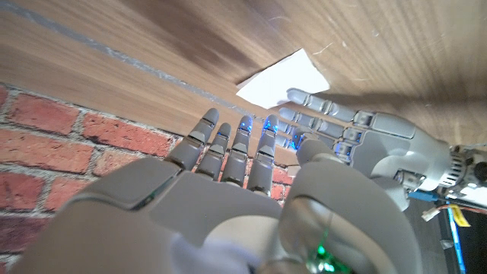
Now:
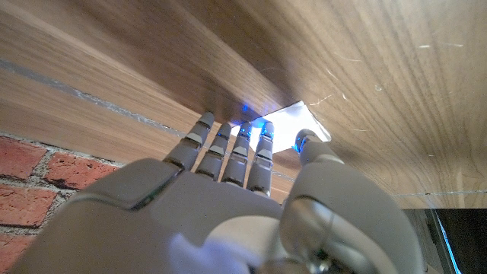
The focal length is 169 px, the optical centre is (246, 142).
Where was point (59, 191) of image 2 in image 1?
[95, 146]
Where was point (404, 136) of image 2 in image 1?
[401, 84]
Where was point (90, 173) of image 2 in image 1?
[117, 131]
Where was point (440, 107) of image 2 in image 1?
[434, 51]
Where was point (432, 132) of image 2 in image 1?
[428, 78]
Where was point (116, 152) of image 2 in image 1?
[138, 112]
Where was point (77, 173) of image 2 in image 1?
[107, 131]
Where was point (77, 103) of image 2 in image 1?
[107, 61]
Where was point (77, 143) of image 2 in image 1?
[104, 103]
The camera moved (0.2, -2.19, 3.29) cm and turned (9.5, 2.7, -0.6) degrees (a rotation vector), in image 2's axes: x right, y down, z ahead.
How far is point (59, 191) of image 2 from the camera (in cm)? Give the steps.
Same point in image 1: (95, 146)
Lens distortion: small
With the camera's turn undone = (95, 146) rotated by (-9.5, -2.7, 0.6) degrees = (77, 174)
Shift in x = 77 - 59 = 18 px
Pixels from centre = 77 - 246 = -169 px
Depth = (focal length × move right - pixels from centre × move ahead) / shift = (169 × 0.2 - (-169) × 3.29) / 18 = (33.8 - (-556.01)) / 18 = 589.81 / 18 = 32.8 cm
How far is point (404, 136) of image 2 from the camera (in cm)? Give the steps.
Same point in image 1: (401, 84)
Lens distortion: small
With the camera's turn undone = (401, 84) rotated by (-9.5, -2.7, 0.6) degrees = (382, 117)
Shift in x = 382 - 404 = -22 px
Pixels from centre = 382 - 246 = 136 px
Depth = (focal length × move right - pixels from centre × move ahead) / shift = (169 × 0.2 - 136 × 3.29) / (-22) = (33.8 - 447.44) / (-22) = -413.64 / (-22) = 18.8 cm
